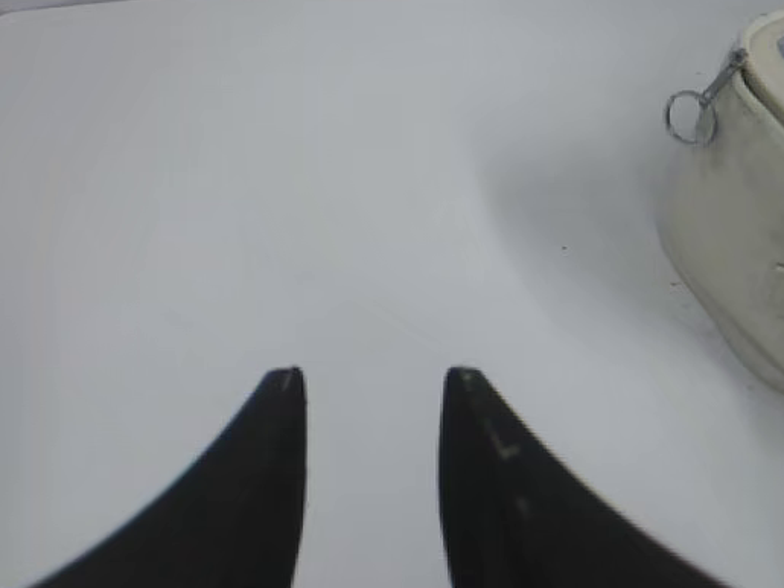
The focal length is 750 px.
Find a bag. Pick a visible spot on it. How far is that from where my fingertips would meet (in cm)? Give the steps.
Where the fingertips would meet: pixel (370, 441), depth: about 12.0 cm
Bag: pixel (764, 230), depth: about 35.0 cm
Ahead = object depth - fingertip depth = 35.0 - 12.0 = 23.0 cm
Right of the fingertips: about 18.8 cm
Down from the fingertips: about -3.1 cm
Straight-line distance = sqrt(ahead^2 + right^2 + down^2) = sqrt(23.0^2 + 18.8^2 + (-3.1)^2) = 29.9 cm
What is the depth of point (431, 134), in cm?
53.7
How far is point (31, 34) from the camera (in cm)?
65.5
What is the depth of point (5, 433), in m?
0.392
